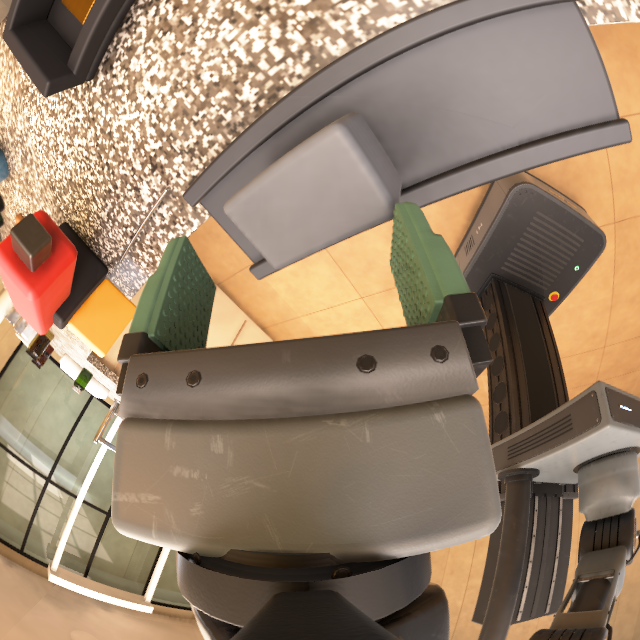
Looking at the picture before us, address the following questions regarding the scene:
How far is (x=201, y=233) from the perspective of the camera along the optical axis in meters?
1.470

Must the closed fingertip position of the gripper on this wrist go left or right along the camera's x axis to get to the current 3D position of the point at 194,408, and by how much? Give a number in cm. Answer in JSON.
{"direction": "left", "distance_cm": 1.8}

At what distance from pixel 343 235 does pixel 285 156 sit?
0.046m

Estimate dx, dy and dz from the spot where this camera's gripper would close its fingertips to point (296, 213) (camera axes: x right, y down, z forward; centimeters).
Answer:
(0.1, -1.7, 0.1)

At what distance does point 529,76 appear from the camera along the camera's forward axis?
79 millimetres

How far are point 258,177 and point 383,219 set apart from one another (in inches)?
2.40

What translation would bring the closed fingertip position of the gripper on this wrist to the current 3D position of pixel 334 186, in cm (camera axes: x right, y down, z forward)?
(1.8, -2.4, -1.4)

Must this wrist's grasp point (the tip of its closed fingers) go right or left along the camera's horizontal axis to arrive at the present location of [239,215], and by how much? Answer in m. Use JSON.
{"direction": "left", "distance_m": 0.030}

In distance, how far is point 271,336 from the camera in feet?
6.651

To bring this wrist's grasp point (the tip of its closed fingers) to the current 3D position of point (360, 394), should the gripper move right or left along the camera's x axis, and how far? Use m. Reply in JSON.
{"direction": "right", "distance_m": 0.021}

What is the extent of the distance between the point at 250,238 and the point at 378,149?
0.267 ft

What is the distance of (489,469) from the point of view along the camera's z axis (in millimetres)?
47

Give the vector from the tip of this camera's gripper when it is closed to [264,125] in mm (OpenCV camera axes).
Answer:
(-21, -82, 13)

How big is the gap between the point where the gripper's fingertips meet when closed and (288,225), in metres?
0.016

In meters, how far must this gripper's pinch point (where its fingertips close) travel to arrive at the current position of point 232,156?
0.092

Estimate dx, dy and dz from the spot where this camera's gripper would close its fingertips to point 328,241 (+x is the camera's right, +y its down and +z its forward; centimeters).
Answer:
(1.6, -0.5, 0.9)

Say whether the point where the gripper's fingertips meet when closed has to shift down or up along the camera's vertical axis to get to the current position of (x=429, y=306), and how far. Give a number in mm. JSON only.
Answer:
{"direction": "down", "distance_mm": 29}

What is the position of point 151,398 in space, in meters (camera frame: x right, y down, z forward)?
(-0.045, 0.021, 0.065)

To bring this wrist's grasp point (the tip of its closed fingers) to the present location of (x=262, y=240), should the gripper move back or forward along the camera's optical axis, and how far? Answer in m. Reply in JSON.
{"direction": "forward", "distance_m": 0.019}

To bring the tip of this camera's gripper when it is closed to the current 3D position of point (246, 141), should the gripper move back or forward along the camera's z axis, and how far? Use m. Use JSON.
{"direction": "forward", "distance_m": 0.023}
